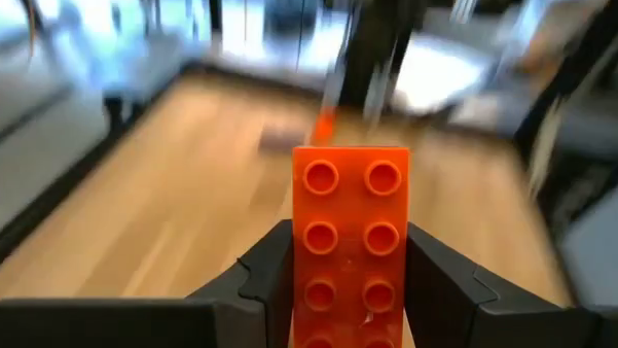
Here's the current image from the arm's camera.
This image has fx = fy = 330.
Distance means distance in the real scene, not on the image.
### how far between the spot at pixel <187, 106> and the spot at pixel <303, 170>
635 mm

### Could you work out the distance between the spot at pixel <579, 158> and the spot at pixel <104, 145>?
893 mm

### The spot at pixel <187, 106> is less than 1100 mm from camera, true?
yes

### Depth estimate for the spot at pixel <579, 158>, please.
657 mm

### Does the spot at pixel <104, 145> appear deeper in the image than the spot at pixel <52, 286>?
yes

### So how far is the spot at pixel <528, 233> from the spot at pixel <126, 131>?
700 mm

